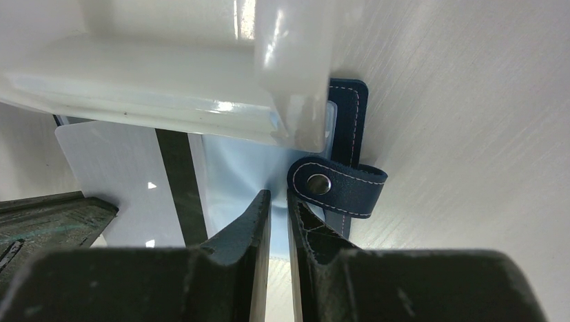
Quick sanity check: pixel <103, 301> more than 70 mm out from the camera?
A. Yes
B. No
B. No
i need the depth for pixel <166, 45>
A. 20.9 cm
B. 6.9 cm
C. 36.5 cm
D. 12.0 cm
D. 12.0 cm
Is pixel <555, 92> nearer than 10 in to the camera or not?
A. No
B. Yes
B. Yes
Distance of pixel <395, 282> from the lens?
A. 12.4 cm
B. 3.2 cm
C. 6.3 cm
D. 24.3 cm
B. 3.2 cm
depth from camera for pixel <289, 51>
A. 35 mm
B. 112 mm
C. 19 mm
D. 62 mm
B. 112 mm
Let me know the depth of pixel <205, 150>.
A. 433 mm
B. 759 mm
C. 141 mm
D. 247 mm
C. 141 mm
